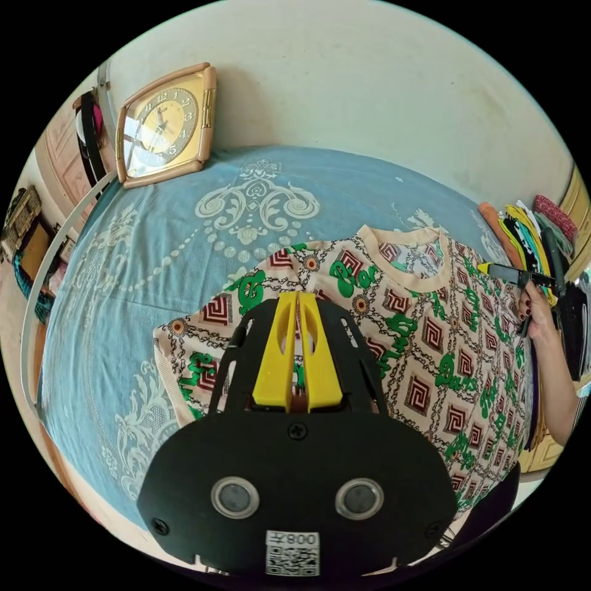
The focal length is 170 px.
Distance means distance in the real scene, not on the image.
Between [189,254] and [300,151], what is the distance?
0.443 m

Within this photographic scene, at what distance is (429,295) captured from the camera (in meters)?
0.225

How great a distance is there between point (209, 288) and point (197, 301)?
0.023 meters

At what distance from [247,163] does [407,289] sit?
47.0 centimetres

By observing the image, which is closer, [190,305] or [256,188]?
[190,305]

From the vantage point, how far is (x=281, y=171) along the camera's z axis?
0.339 metres

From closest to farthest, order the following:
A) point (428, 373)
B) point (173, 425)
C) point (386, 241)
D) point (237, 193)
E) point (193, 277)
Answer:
point (173, 425) < point (428, 373) < point (193, 277) < point (386, 241) < point (237, 193)

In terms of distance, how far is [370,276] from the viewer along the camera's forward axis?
0.229 m

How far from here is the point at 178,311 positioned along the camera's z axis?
19.6 centimetres

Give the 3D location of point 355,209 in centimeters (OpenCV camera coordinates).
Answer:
(11.0, -17.6, 29.4)

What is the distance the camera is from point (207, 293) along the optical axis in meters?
0.209

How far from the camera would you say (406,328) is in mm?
202

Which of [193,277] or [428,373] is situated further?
[193,277]

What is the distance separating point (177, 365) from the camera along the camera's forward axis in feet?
0.528

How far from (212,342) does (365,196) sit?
38.8 cm

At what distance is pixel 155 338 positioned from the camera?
164mm

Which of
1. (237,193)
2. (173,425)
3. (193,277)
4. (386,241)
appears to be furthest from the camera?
(237,193)

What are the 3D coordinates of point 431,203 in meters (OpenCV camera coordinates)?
(0.373, -0.271, 0.349)

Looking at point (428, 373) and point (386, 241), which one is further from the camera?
point (386, 241)

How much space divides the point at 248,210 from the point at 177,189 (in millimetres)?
242

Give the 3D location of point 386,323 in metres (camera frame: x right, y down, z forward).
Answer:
(0.113, 0.029, 0.204)

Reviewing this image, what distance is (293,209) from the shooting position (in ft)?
0.929

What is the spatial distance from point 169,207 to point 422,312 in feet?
1.683
